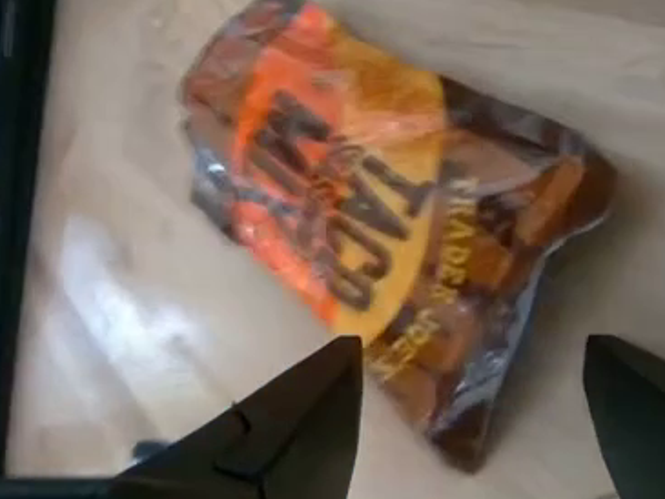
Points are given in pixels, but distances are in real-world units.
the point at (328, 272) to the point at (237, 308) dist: 0.08 m
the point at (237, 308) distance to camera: 0.21 m
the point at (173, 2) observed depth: 0.25 m
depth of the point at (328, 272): 0.14 m
